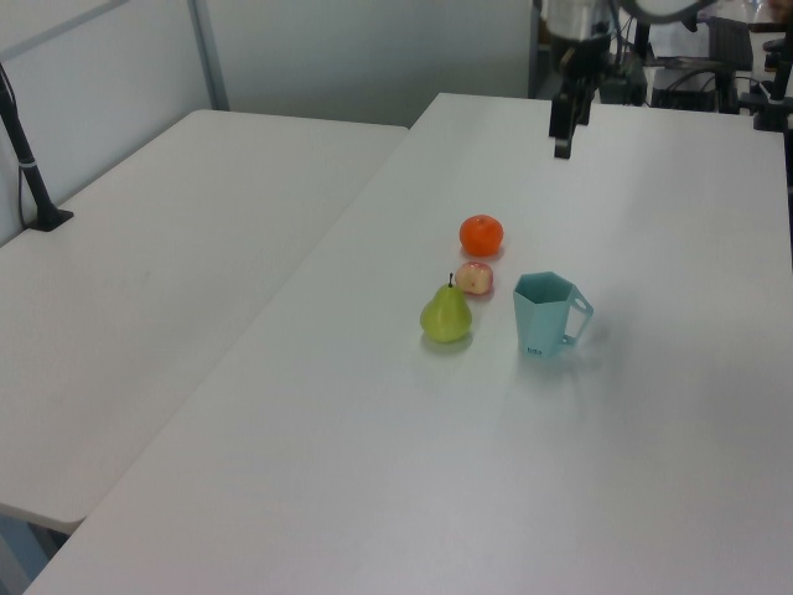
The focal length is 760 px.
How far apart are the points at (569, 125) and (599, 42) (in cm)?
10.6
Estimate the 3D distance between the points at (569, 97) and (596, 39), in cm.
7.9
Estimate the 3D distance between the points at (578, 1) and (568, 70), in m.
0.092
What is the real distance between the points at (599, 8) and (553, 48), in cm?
8.5
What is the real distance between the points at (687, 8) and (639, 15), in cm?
4.7
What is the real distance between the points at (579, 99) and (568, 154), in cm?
7.4
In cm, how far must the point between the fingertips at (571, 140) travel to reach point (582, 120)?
4.4
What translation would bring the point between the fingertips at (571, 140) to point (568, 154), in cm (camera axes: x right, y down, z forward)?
-1.5, 2.7, -4.1
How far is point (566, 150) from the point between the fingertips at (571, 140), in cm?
5.3
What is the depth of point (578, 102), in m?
0.995
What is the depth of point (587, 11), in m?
0.897
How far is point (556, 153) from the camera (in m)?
1.028
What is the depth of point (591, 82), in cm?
100.7
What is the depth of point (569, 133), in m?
0.988
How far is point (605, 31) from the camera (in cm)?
90.9
